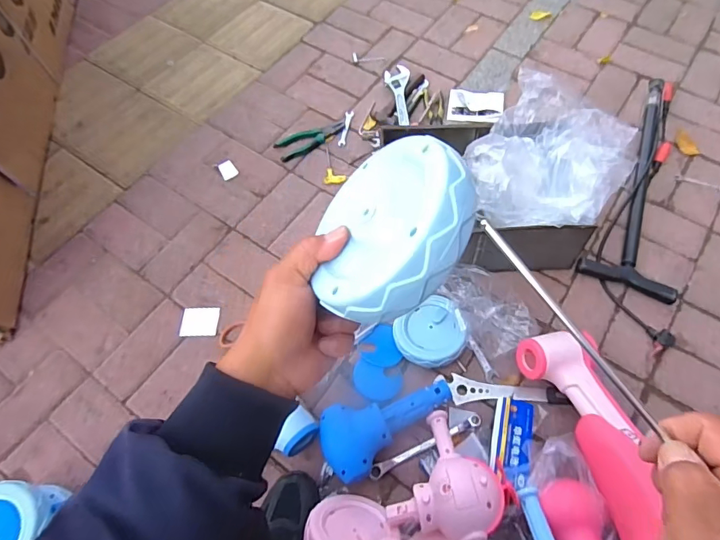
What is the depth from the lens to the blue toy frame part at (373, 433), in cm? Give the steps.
Edges: (334, 475), (442, 378)
True size across the view ≈ 25.4 cm
Apparent size = sqrt((442 - 334)^2 + (475 - 378)^2) = 145 px
Focal length ≈ 450 px
Depth = focal length * true size / apparent size = 450 * 25.4 / 145 = 78.8 cm
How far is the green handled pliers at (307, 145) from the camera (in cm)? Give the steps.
Edges: (274, 148), (344, 123)
True size across the view ≈ 18.9 cm
Apparent size = sqrt((344 - 274)^2 + (148 - 123)^2) = 74 px
Depth = focal length * true size / apparent size = 450 * 18.9 / 74 = 114.9 cm
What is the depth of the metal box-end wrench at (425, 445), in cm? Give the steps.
Edges: (368, 477), (480, 418)
True size across the view ≈ 22.5 cm
Apparent size = sqrt((480 - 368)^2 + (477 - 418)^2) = 127 px
Depth = focal length * true size / apparent size = 450 * 22.5 / 127 = 79.7 cm
